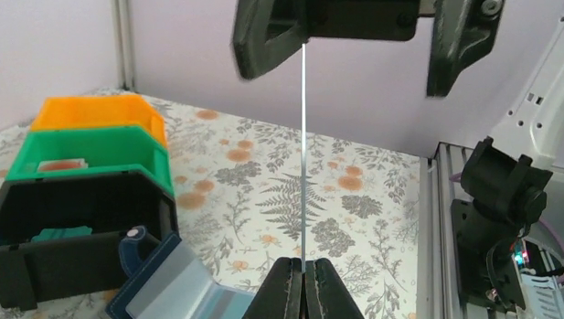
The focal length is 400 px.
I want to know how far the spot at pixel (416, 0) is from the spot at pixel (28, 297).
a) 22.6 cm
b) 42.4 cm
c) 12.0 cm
b) 42.4 cm

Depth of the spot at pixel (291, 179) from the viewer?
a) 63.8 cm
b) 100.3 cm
a) 63.8 cm

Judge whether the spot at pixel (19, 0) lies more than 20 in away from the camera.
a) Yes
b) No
a) Yes

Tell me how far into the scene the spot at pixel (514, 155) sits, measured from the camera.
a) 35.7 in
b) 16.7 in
b) 16.7 in

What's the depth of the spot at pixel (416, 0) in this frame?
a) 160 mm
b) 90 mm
a) 160 mm

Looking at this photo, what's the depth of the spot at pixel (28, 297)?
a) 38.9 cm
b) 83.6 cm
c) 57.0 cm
a) 38.9 cm

